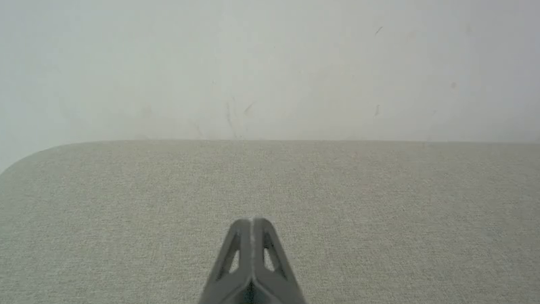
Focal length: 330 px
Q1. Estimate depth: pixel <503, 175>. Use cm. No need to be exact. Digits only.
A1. 33

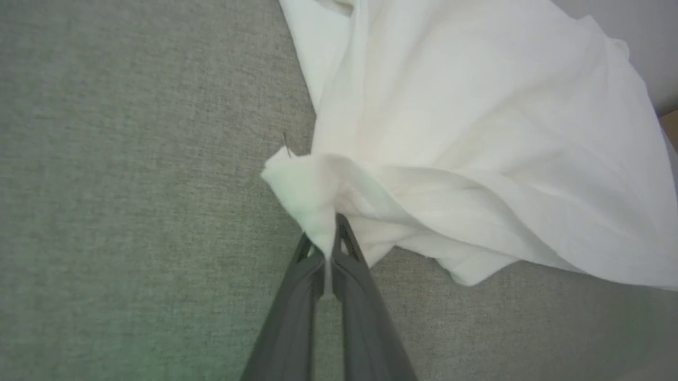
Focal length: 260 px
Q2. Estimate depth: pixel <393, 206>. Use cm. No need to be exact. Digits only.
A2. 10

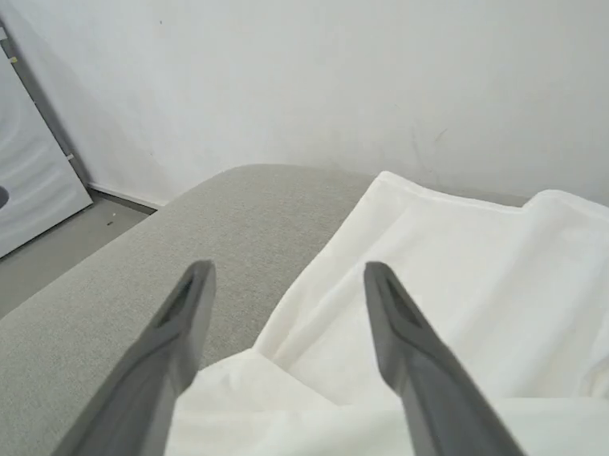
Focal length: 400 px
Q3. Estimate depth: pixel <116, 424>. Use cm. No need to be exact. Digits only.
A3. 6

